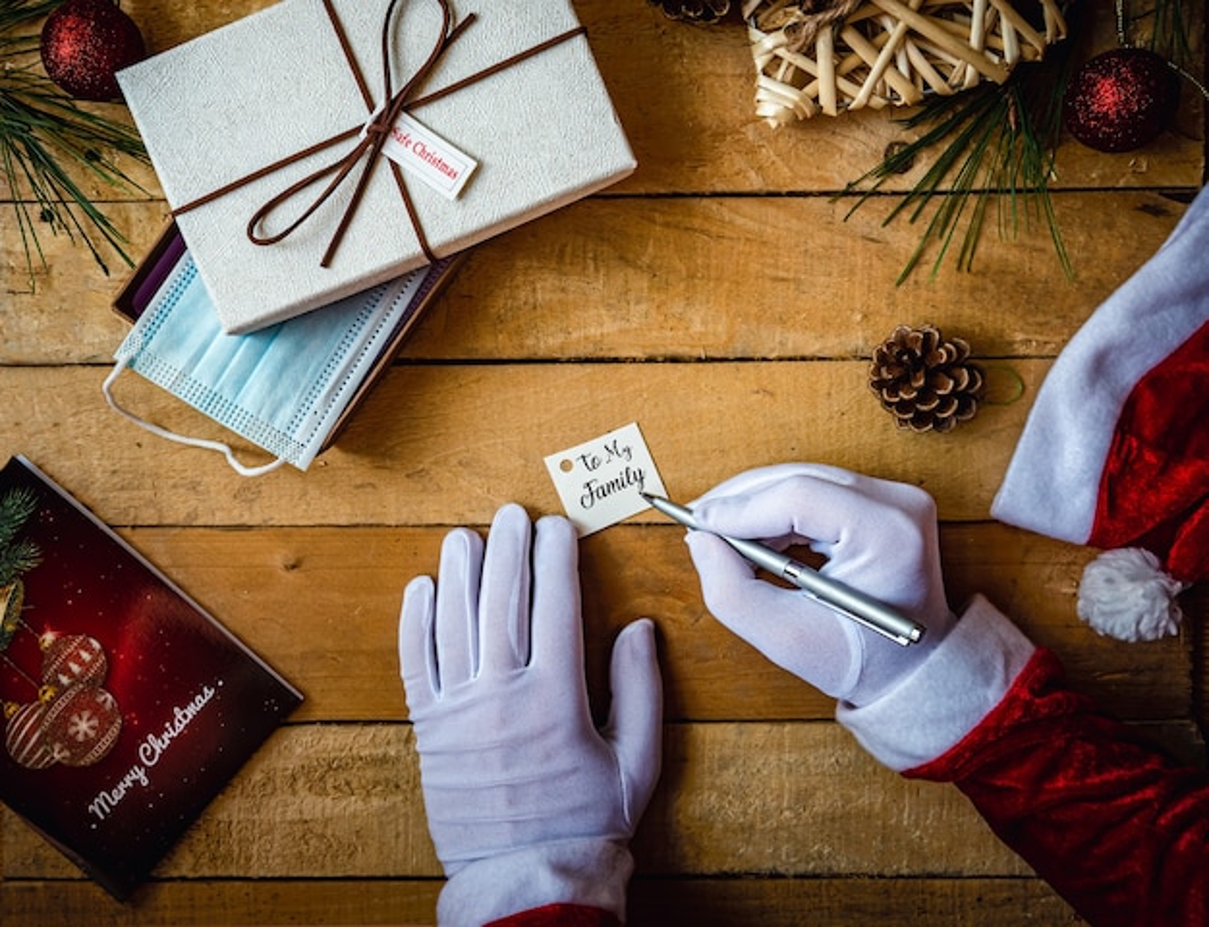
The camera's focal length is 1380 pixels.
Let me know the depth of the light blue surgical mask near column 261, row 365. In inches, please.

24.1in

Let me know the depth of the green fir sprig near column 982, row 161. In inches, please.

25.3in

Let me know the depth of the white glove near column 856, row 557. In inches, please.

24.5in

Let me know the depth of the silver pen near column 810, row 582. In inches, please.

24.0in

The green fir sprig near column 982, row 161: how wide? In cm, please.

13.2cm

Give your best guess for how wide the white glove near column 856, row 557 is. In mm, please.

96mm

